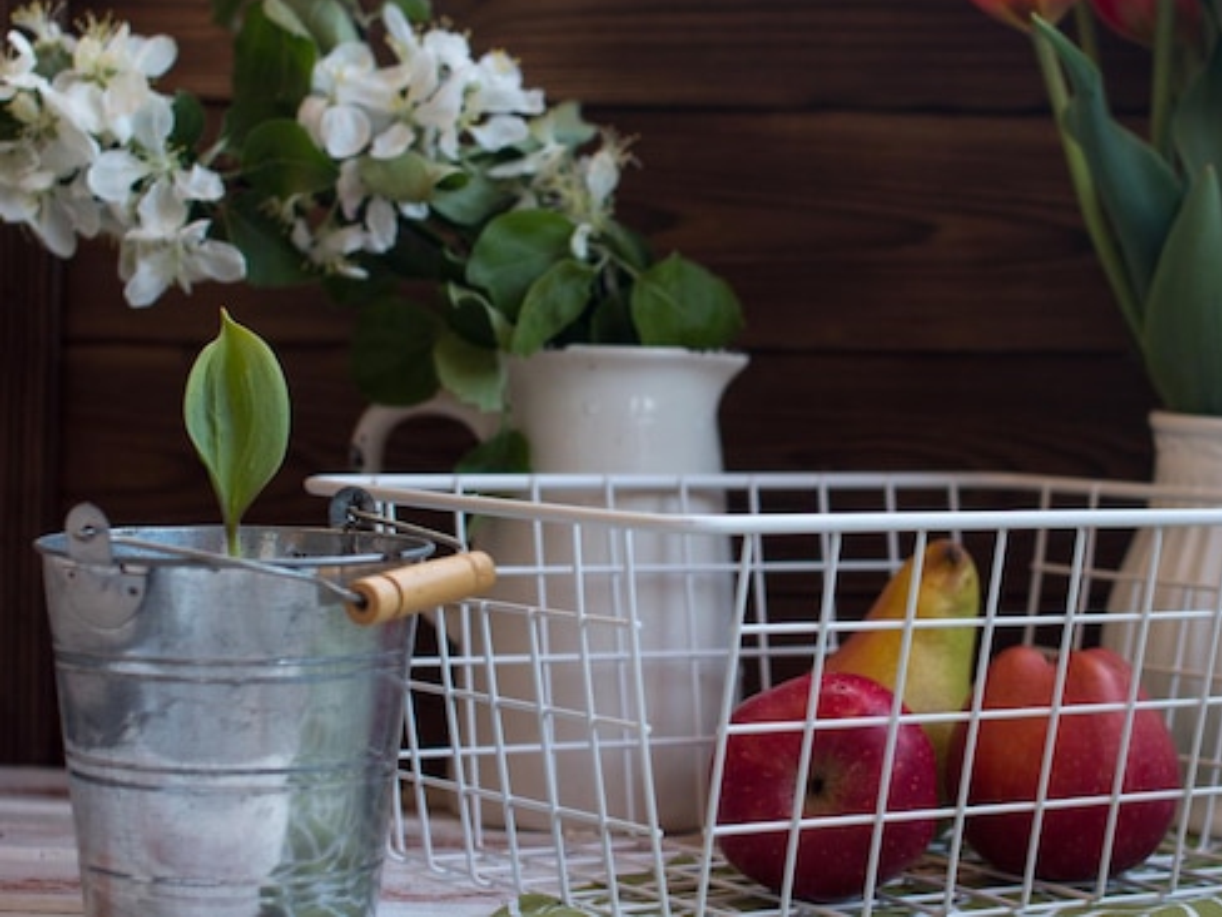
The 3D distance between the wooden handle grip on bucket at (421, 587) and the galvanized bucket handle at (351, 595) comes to 20 millimetres.
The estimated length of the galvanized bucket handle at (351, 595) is 125 millimetres.
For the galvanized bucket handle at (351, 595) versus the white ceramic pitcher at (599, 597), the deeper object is the white ceramic pitcher.
